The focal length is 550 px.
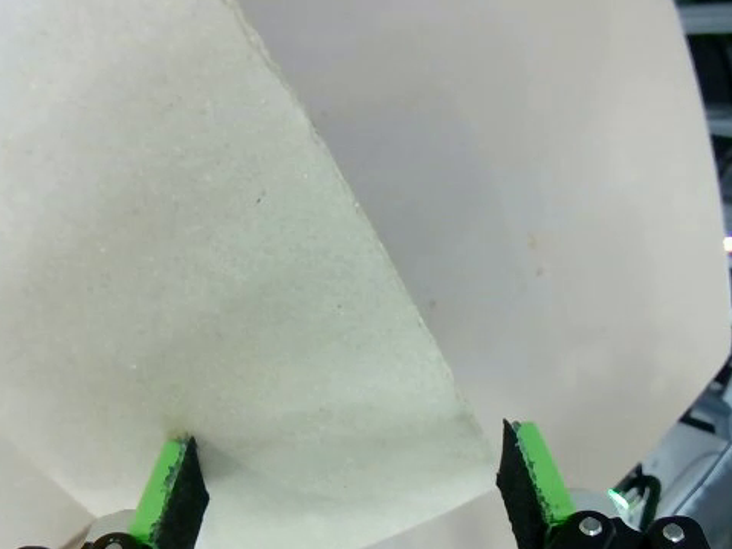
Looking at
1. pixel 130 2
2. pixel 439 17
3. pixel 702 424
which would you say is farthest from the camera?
pixel 702 424

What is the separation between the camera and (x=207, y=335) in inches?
4.73

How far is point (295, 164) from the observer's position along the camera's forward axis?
0.109 meters

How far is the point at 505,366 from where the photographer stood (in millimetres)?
348

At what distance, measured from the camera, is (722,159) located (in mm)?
1362

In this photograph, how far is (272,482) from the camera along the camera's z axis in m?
0.142

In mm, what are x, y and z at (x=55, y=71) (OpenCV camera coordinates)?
(-59, -40, 91)

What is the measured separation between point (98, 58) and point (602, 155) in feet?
1.070

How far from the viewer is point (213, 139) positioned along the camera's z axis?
4.07 inches

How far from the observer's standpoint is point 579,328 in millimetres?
370

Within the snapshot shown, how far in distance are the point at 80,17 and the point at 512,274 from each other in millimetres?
285

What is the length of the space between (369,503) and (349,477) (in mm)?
15

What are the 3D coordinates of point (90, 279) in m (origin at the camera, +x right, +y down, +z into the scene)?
(-0.059, 0.000, 0.109)

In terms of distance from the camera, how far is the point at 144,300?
114mm

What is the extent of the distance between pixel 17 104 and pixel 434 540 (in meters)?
0.373

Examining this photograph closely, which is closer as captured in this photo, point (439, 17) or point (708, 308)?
point (439, 17)

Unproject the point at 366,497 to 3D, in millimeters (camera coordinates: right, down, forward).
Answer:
(1, 66, 156)

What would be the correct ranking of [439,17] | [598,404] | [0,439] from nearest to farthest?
[0,439] < [439,17] < [598,404]

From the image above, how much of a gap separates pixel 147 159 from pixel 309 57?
16.7 centimetres

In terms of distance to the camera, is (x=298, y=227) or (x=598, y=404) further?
(x=598, y=404)

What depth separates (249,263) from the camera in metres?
0.115

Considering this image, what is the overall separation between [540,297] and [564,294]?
2.2 cm

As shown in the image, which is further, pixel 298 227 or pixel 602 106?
pixel 602 106
